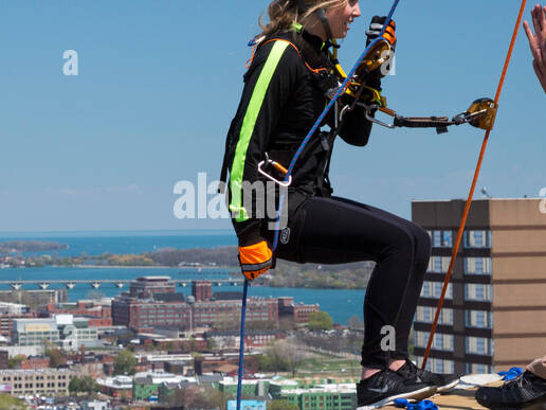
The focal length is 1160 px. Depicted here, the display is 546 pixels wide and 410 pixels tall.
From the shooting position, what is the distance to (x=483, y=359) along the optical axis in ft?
149

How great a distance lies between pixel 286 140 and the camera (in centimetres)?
439

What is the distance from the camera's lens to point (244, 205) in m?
4.26

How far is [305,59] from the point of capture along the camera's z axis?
4.37m

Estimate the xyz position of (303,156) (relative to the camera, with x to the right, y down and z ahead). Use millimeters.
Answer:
(114, -185, 4452)

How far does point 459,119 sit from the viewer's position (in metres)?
4.92

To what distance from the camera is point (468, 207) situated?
5.36m

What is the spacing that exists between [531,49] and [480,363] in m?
43.0

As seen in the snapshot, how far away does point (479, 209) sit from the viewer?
43.7m

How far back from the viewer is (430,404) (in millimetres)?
4115

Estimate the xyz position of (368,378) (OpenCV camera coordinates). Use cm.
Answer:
(37, 67, 449)

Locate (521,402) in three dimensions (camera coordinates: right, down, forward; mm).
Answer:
(898, 714, 4210)

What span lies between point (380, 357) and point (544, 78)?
124 centimetres

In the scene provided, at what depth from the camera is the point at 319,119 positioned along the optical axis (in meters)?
4.31

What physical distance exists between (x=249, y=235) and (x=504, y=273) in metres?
41.3

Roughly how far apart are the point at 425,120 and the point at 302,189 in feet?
2.44
